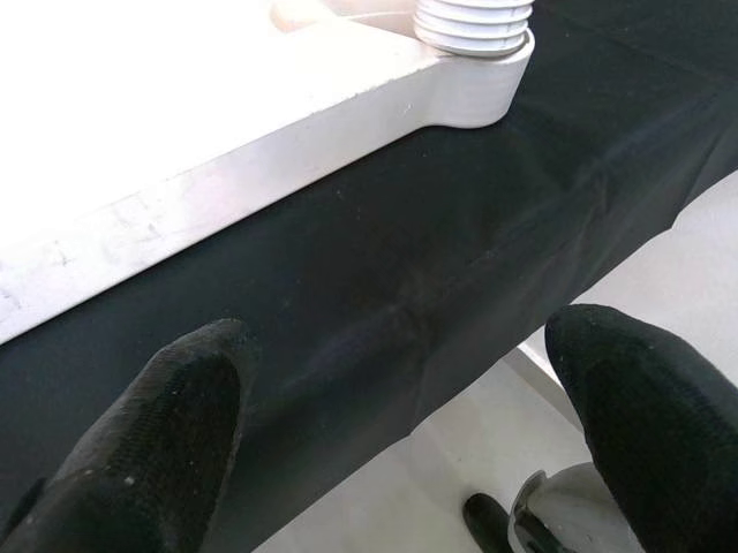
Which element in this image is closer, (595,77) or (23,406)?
(23,406)

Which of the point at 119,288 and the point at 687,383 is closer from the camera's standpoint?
the point at 687,383

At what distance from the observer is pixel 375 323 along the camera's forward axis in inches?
6.87

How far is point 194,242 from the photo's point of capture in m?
0.19

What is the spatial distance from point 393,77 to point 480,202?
6.5 centimetres

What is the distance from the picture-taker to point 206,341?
0.276 ft

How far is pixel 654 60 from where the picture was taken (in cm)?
29.8

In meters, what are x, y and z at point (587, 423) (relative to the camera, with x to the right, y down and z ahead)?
(0.040, 0.027, 0.086)

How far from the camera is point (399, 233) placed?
0.642ft

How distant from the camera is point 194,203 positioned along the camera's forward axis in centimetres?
17.8

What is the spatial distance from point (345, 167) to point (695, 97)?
0.717ft

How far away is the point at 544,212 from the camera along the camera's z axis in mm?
213

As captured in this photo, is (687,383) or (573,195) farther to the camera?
(573,195)

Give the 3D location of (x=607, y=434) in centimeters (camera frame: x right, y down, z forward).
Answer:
(4.0, 2.7, 8.0)

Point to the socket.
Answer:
(476, 45)

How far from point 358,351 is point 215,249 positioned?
70mm

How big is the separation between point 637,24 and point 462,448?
2.366 ft

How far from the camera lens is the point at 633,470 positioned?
0.07m
